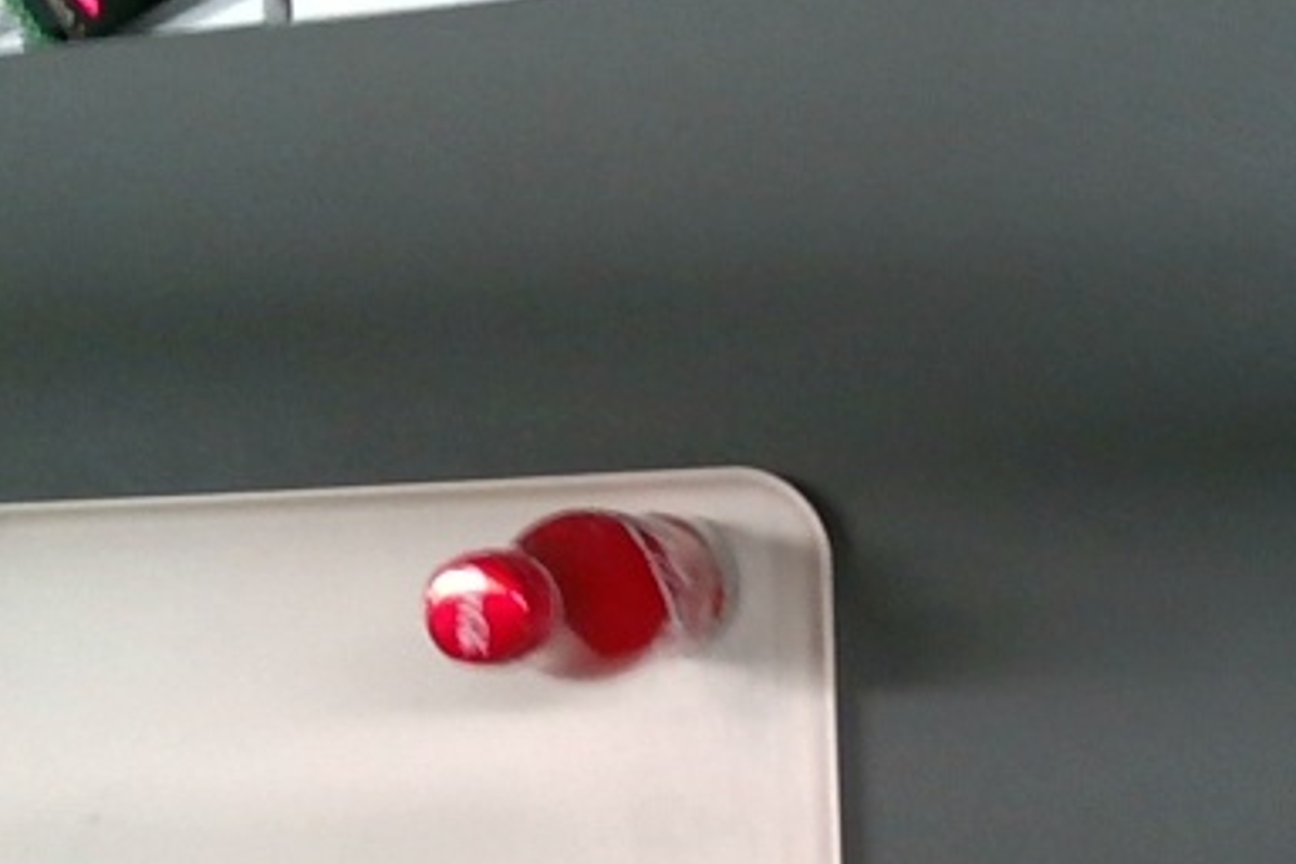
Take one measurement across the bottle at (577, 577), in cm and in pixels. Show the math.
True size ≈ 4.7 cm
Opposite edges: (577, 511), (577, 673)
Apparent size = 673 − 511 = 162 px
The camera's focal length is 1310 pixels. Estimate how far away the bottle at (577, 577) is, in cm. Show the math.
Depth = focal length × true size / apparent size = 1310 × 4.7 / 162 = 38.0 cm
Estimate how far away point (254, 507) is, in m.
0.503
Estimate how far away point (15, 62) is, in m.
0.507
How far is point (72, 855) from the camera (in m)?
0.515
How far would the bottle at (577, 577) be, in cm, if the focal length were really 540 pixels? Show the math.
Depth = focal length × true size / apparent size = 540 × 4.7 / 162 = 15.7 cm
